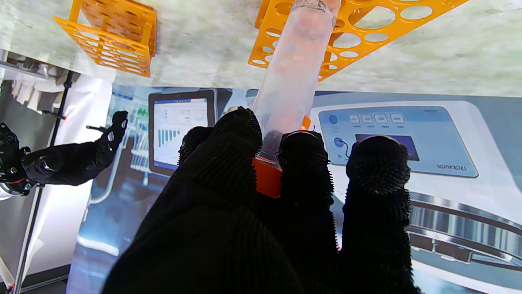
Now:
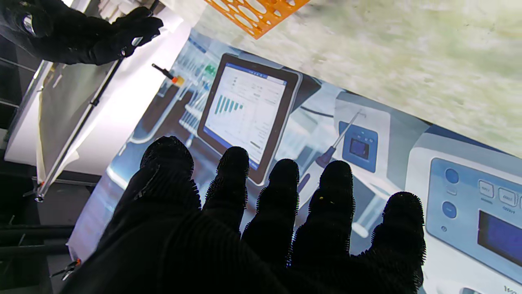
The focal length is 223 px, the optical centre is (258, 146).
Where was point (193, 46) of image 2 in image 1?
[119, 98]
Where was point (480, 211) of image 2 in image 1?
[355, 135]
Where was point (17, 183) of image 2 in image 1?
out of view
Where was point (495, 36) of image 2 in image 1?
[252, 38]
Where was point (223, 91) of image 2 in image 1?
[159, 125]
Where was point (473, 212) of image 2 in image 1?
[352, 137]
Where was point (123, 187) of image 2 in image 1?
[99, 247]
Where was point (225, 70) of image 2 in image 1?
[155, 107]
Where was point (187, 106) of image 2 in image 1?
[133, 150]
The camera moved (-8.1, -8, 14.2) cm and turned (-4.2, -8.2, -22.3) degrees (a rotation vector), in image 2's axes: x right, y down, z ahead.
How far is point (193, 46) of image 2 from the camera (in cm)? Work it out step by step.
Same point in image 1: (119, 98)
Lens distortion: small
With the camera's turn undone = (119, 98) rotated by (4.2, 8.2, 22.3) degrees = (186, 43)
Shift in x = 186 - 193 = -7 px, too small to triangulate
Estimated depth ≈ 101.3 cm
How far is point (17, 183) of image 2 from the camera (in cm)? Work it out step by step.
Same point in image 1: out of view, so can't triangulate
Estimated depth ≈ 300.9 cm
